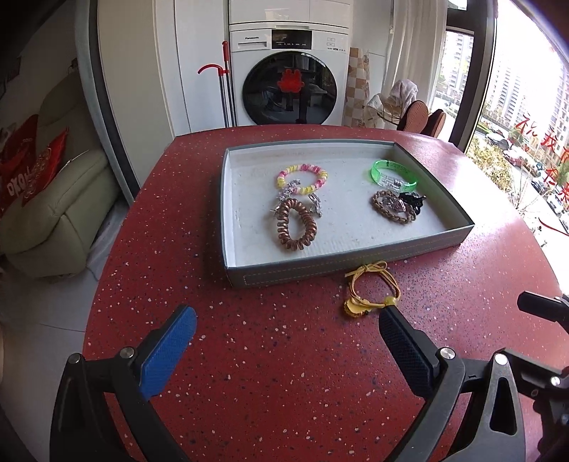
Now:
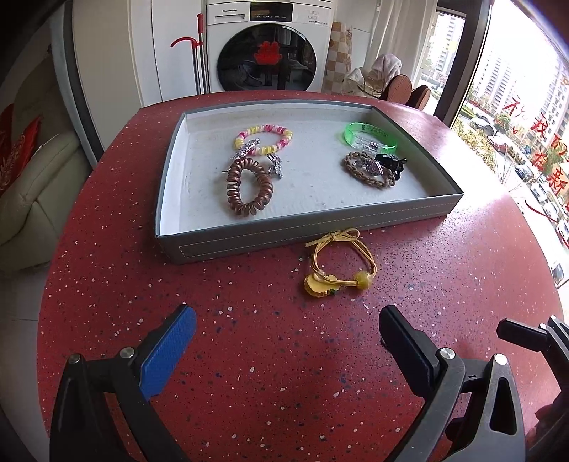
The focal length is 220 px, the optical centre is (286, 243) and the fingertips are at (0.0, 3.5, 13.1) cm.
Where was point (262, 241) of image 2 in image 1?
[310, 272]
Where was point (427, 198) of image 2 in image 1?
[443, 233]
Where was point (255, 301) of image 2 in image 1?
[305, 320]
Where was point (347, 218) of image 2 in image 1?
[377, 253]
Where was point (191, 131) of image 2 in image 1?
[234, 166]
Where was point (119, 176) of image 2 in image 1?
[166, 204]
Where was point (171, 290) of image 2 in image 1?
[232, 312]
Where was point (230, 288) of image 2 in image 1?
[284, 310]
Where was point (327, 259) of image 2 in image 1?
[361, 286]
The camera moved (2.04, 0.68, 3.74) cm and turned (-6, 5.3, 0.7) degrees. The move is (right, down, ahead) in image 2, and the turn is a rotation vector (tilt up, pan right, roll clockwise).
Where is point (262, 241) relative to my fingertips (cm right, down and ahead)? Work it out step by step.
In image 1: (310, 272)
Lens distortion: small
Without the rotation = (310, 272) rotated by (6, -5.3, -0.7) degrees = (290, 249)
Disparity in x = 290 - 262 = 28 px
Pixels from centre = 290 - 286 = 4 px
Depth = (focal length * move right - pixels from centre * move ahead) / disparity = (220 * 2.04 - 4 * 3.74) / 28 = (448.8 - 14.96) / 28 = 433.84 / 28 = 15.5 cm
Right of the camera = (x - centre x) * depth / focal length = (262 - 286) * 15.5 / 220 = -1.7 cm
Down from the camera = (y - centre y) * depth / focal length = (241 - 243) * 15.5 / 220 = -0.1 cm
From the fingertips = (right, down, depth) - fingertips = (-1.7, -0.1, 15.5) - (0.0, 3.5, 13.1) = (-1.7, -3.6, 2.4) cm
Between the fingers? no
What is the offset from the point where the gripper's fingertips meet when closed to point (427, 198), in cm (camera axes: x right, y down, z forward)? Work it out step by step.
In image 1: (443, 233)
Lens distortion: too large to triangulate
Estimated depth ~ 16.3 cm
Right of the camera ~ 12.5 cm
Down from the camera ~ -3.9 cm
From the fingertips = (right, down, depth) - fingertips = (12.5, -3.9, 16.3) - (0.0, 3.5, 13.1) = (12.5, -7.4, 3.2) cm
Between the fingers? no
